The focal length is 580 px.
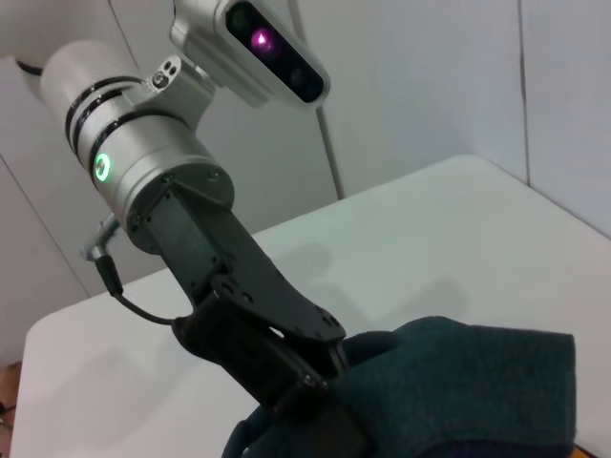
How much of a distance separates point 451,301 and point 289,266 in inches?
7.76

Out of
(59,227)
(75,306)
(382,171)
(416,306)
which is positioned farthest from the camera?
(59,227)

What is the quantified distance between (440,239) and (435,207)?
0.219 ft

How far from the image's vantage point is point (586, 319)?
516 mm

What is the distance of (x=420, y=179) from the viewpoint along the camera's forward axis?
2.545 ft

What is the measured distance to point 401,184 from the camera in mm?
777

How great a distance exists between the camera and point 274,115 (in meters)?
1.279

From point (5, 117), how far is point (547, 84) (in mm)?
1001

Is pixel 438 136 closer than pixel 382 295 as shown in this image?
No

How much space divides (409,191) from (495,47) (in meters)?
0.209

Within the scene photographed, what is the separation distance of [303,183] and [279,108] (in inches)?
8.42

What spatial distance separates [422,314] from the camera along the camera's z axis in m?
0.568

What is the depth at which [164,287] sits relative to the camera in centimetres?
70.1

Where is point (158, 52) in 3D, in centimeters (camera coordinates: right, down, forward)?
(-30.0, -35.3, 114.3)

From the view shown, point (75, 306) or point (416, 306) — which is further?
point (75, 306)

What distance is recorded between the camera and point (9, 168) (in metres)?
1.190

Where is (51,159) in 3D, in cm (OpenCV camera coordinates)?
(-53.9, -15.0, 120.5)

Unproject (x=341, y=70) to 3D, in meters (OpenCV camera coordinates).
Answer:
(0.051, -0.281, 1.004)

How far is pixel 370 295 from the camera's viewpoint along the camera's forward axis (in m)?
0.608

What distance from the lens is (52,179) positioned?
4.037 feet

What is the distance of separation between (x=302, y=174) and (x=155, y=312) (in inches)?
30.50

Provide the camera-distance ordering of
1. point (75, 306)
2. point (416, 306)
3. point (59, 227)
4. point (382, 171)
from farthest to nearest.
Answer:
point (59, 227) → point (382, 171) → point (75, 306) → point (416, 306)

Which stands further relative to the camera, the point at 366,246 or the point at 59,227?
the point at 59,227
